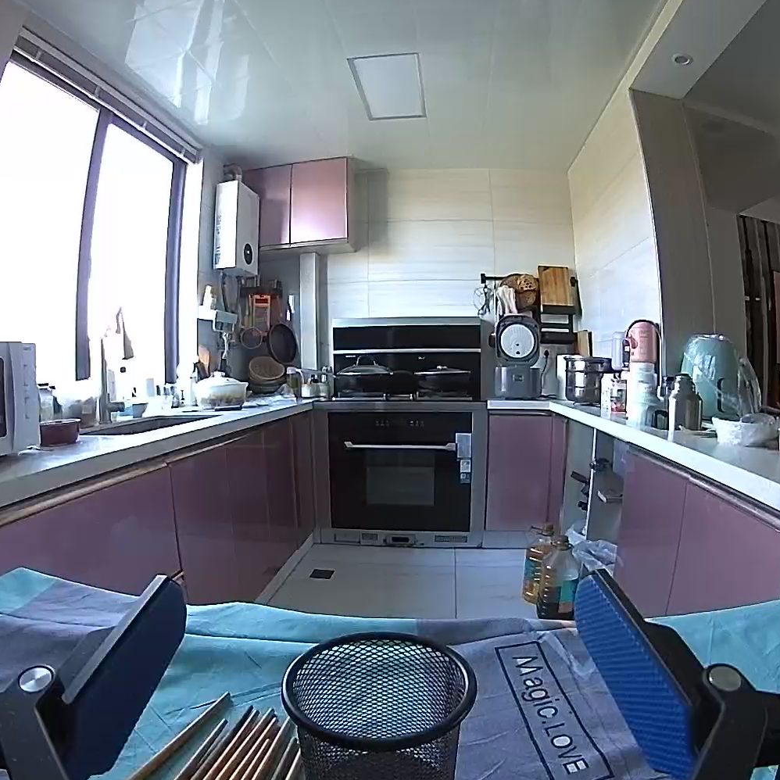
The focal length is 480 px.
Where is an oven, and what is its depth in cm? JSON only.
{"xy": [406, 460], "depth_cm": 247.4}
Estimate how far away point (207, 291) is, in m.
2.300
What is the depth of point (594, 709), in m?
0.283
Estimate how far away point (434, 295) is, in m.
2.829
